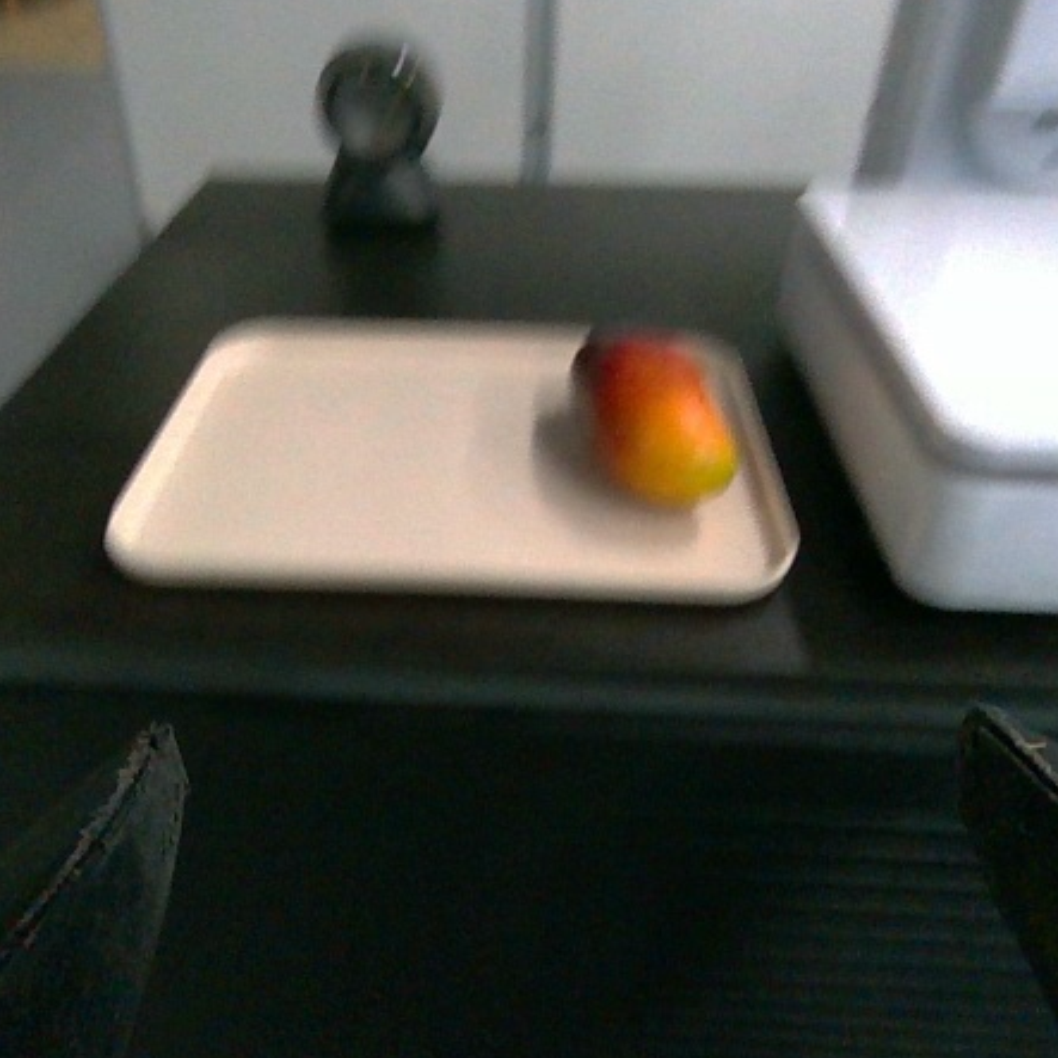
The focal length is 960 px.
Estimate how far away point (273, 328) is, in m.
0.607
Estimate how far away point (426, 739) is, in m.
0.403
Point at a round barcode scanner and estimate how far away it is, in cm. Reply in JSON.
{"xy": [378, 96], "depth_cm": 70.3}
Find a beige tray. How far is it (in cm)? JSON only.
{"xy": [330, 454], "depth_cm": 49.8}
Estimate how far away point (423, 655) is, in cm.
38.9
